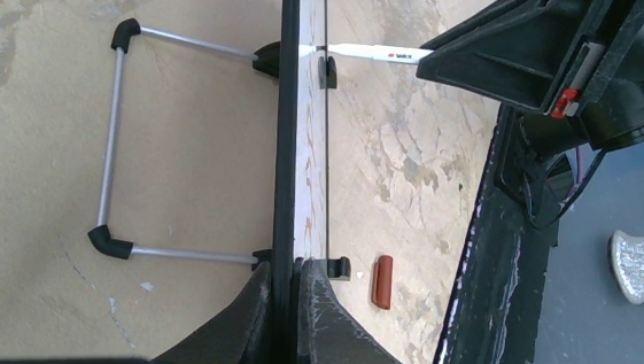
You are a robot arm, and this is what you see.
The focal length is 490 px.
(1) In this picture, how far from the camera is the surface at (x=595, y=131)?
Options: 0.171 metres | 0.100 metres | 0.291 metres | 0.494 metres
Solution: 0.494 metres
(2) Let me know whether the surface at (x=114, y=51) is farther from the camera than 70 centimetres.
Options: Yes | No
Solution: No
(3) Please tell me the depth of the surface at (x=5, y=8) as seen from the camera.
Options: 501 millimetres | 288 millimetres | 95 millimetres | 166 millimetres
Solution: 288 millimetres
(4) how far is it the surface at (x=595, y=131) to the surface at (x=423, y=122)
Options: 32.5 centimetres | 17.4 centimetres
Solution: 17.4 centimetres
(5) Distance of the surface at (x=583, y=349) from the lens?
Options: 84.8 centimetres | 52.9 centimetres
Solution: 52.9 centimetres
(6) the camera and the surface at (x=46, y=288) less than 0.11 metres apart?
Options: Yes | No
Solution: No
